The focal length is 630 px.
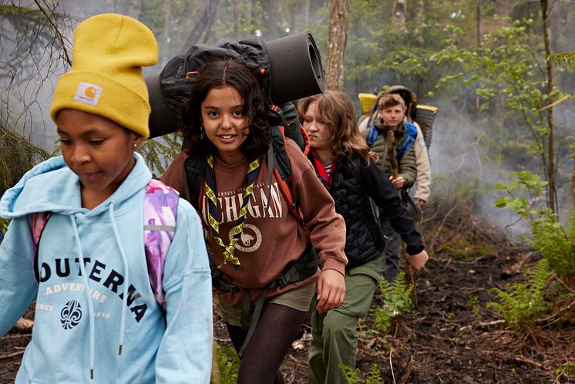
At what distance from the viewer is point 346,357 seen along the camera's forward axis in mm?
4246

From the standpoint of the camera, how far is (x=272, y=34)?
746 inches

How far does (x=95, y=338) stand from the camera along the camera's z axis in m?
2.04

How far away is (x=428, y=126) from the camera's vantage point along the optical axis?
766 cm

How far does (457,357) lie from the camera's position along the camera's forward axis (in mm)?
5977

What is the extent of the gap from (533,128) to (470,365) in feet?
32.8

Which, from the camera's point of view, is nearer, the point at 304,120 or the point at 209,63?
the point at 209,63

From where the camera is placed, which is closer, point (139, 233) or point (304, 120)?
point (139, 233)

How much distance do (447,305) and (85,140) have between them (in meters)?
6.69

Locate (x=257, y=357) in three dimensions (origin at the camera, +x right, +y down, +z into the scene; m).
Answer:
(-0.15, 0.84, 3.20)

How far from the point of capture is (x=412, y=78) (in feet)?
45.5

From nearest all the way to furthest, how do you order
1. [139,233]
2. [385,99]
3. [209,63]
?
[139,233]
[209,63]
[385,99]

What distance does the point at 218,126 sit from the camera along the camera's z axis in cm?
311

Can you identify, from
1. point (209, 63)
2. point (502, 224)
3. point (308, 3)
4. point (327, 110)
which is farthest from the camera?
point (308, 3)

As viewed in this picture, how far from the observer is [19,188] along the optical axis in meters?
2.20

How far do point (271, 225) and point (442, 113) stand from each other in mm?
12422

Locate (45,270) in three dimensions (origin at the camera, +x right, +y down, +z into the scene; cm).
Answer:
(-79, 26, 206)

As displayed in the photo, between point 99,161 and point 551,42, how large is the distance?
16174 millimetres

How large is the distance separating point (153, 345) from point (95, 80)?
2.94 feet

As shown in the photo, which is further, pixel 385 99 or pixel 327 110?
pixel 385 99

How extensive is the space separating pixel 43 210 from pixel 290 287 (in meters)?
1.61

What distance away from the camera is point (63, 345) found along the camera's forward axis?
6.57 ft

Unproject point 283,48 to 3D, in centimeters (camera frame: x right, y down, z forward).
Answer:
(-2, -71, 312)
